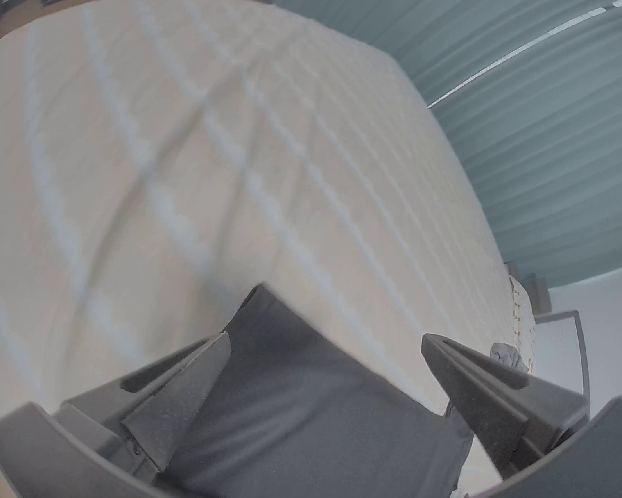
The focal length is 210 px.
**Question:** How far off is pixel x=333, y=268 from whoever took this picture?
Options: 3.6 centimetres | 22.0 centimetres | 6.6 centimetres | 12.1 centimetres
**Answer:** 22.0 centimetres

**Question:** What's the range from the camera to pixel x=331, y=210?
Options: 23.8 centimetres | 5.3 centimetres | 11.2 centimetres | 50.3 centimetres
**Answer:** 23.8 centimetres

**Question:** pixel x=441, y=113 vs pixel x=235, y=345, which is further away
Options: pixel x=235, y=345 | pixel x=441, y=113
**Answer:** pixel x=441, y=113

**Question:** Pick the nearer of pixel x=304, y=108 and pixel x=392, y=397.
Options: pixel x=304, y=108 | pixel x=392, y=397
**Answer:** pixel x=392, y=397

**Question:** How far is pixel x=331, y=210 away from pixel x=441, y=113?
Options: 265.1 centimetres | 133.6 centimetres | 33.9 centimetres | 67.3 centimetres
**Answer:** 133.6 centimetres

**Question:** i need the depth for pixel x=146, y=179
Options: 13.3 centimetres | 29.0 centimetres
**Answer:** 13.3 centimetres

**Question:** how far away is pixel x=333, y=268 from pixel x=235, y=345
Options: 19.1 centimetres | 30.4 centimetres | 7.6 centimetres | 12.0 centimetres
**Answer:** 12.0 centimetres

